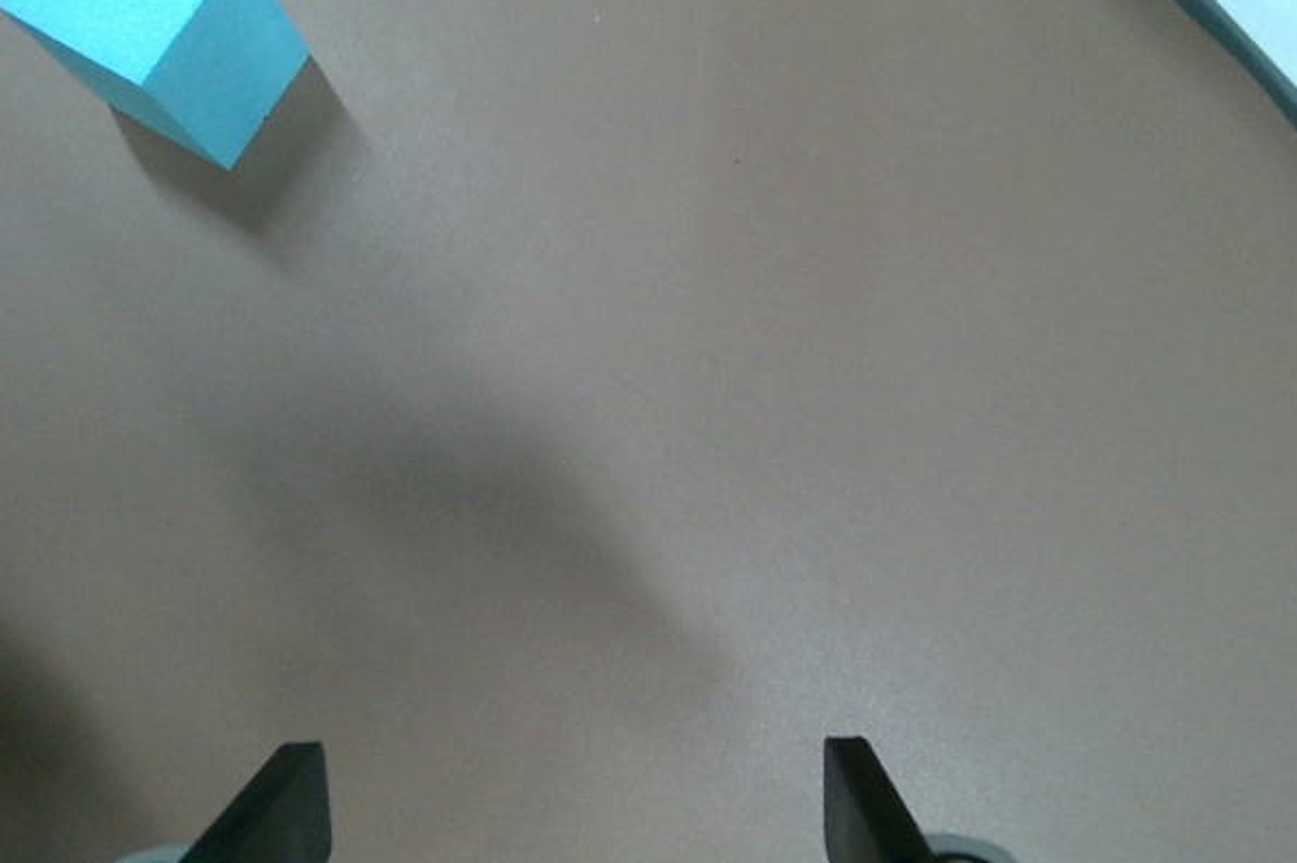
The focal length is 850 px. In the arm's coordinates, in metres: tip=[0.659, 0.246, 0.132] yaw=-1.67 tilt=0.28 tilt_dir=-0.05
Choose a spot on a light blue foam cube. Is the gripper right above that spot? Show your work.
Light blue foam cube: at (160, 11)
Where the gripper would land: (604, 677)
Gap right in the image ~ -0.140 m
Gap up in the image ~ 0.217 m
Image right, in the arm's axes = (cos(yaw), sin(yaw)) = (cos(-1.67), sin(-1.67)) = (-0.099, -0.995)
Image up, in the arm's axes = (-sin(yaw), cos(yaw)) = (0.995, -0.099)
Move = gap right * image right + gap up * image up = -0.140 * (-0.099, -0.995) + 0.217 * (0.995, -0.099) = (0.230, 0.118) m
New position = tip + move = (0.659, 0.246) + (0.230, 0.118) = (0.889, 0.364) m
Length of the move = sqrt(0.230**2 + 0.118**2) = 0.259 m
Lined up (within 0.02 m)? 0.259 >= 0.02, so no
